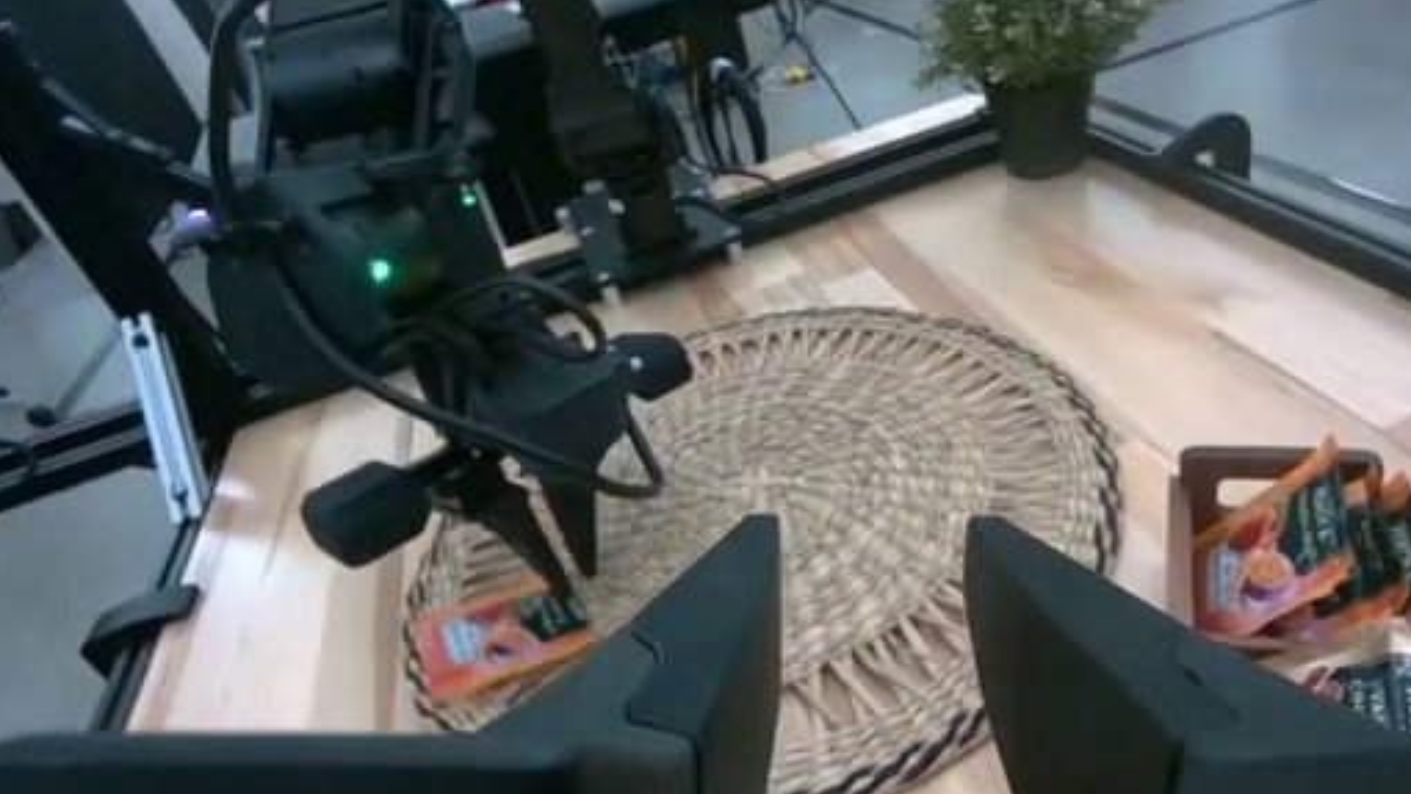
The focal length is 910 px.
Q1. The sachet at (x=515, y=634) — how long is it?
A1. 78 millimetres

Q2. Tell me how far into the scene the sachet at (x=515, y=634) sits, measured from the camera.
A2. 430 millimetres

